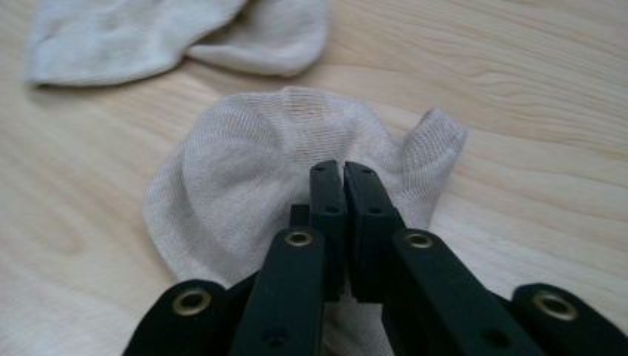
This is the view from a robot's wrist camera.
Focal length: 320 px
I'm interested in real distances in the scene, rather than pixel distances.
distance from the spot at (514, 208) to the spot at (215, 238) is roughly 11 cm
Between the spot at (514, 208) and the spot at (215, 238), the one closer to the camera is the spot at (215, 238).
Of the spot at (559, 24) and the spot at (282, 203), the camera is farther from the spot at (559, 24).
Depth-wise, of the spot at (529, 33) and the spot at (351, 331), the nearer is the spot at (351, 331).
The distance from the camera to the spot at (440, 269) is 6 cm.
